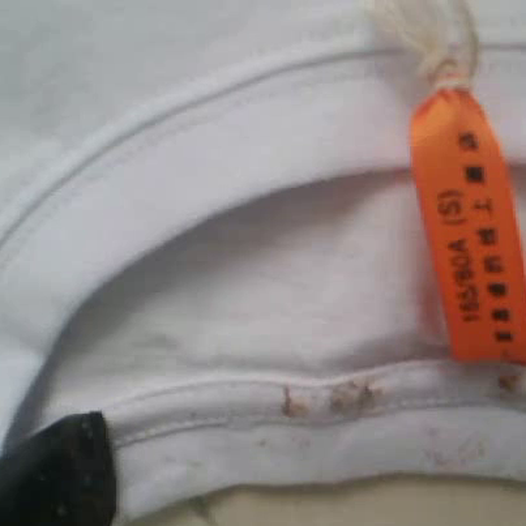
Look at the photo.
Please state the horizontal and vertical adjustment that aligns the gripper's axis with the orange neck tag near (460,166). Report lengths in cm. Use signs: + is left and up. -> (-1.3, +5.6)
Please report the distance between the fingertips and the white T-shirt near (180,247). Report lengths in cm. -> 5.1
